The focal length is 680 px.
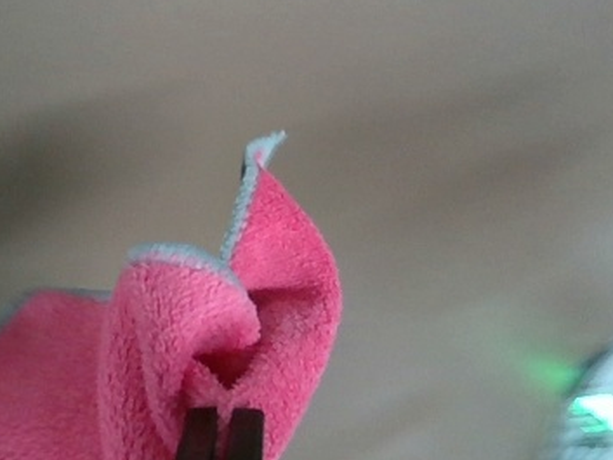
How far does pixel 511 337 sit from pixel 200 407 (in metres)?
0.783

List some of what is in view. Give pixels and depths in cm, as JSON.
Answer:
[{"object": "cloth", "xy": [261, 292], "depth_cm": 18.4}]

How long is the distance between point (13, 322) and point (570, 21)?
0.676 meters

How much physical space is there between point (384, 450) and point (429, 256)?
0.818 feet

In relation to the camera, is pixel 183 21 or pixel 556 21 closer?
pixel 183 21

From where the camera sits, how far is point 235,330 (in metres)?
0.164

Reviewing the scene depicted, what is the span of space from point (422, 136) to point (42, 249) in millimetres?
357

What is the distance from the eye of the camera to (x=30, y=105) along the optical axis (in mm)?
403

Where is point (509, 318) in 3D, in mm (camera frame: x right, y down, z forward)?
(253, 110, 864)

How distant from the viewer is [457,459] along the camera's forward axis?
0.921 m

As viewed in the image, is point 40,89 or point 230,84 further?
point 230,84

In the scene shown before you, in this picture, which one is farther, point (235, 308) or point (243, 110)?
point (243, 110)

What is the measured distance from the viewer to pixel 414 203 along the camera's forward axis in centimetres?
66.4

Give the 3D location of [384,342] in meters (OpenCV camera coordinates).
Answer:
(0.081, 0.118, 0.720)

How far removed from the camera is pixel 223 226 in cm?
53.1

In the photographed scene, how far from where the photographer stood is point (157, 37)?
43.6cm

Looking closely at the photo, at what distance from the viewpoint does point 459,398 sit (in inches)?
33.98

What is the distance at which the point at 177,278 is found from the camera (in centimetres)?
16.6
